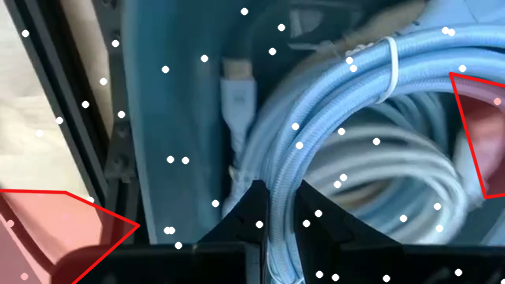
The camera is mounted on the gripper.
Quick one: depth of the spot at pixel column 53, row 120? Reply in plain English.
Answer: The spot at pixel column 53, row 120 sits 22cm from the camera.
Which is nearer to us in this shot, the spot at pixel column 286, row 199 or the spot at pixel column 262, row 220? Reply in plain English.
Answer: Of the spot at pixel column 286, row 199 and the spot at pixel column 262, row 220, the shallower in depth is the spot at pixel column 262, row 220.
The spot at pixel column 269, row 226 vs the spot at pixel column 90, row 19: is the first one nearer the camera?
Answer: Yes.
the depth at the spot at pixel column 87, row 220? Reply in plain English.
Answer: The range from the camera to the spot at pixel column 87, row 220 is 28cm.
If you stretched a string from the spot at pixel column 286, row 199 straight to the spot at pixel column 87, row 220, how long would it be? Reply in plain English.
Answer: Measured point to point, the spot at pixel column 286, row 199 and the spot at pixel column 87, row 220 are 27cm apart.
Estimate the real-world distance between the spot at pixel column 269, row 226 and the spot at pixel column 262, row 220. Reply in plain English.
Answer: distance from the spot at pixel column 269, row 226 to the spot at pixel column 262, row 220 is roughly 2cm
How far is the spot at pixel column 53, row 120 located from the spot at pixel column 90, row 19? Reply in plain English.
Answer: The estimated distance from the spot at pixel column 90, row 19 to the spot at pixel column 53, row 120 is 10cm.
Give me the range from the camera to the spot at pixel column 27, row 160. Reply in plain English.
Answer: The spot at pixel column 27, row 160 is at a depth of 24cm.
